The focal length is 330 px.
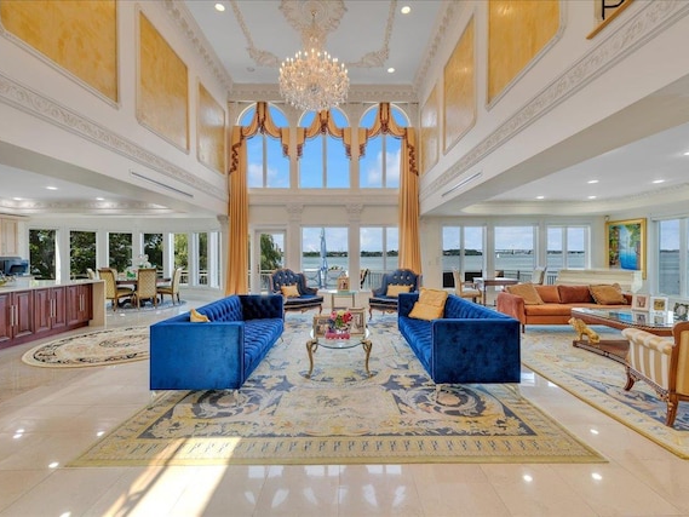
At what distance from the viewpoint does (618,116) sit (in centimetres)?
262

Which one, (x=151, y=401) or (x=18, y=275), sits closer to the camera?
(x=151, y=401)

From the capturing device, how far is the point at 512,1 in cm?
388

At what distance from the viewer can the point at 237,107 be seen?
30.0 ft

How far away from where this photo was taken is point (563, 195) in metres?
9.05

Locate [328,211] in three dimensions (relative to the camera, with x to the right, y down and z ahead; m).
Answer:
(-0.45, -1.37, 9.55)

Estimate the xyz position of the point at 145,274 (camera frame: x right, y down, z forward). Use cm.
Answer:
(-549, 44, 922)

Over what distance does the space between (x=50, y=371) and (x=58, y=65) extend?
373cm

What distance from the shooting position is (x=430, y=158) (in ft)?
25.9

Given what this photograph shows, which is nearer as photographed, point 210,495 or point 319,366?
point 210,495

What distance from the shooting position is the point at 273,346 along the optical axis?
511 cm

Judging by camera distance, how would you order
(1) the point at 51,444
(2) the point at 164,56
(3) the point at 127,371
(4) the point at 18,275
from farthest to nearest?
(4) the point at 18,275 > (2) the point at 164,56 > (3) the point at 127,371 > (1) the point at 51,444

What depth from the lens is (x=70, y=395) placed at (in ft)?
11.8

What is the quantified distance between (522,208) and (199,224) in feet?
34.3

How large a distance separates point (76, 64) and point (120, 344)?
412cm

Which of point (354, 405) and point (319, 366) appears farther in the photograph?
point (319, 366)

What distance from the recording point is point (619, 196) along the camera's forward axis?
9.30m

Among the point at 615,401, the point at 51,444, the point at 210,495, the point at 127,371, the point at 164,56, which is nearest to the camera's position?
the point at 210,495

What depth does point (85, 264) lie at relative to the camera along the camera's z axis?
39.5ft

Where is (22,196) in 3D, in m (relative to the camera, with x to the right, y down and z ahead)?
(-9.22, -1.77, 9.60)

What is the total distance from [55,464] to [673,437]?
4.75 metres

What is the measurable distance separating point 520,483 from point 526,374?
7.16 feet

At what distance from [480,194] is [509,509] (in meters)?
4.88
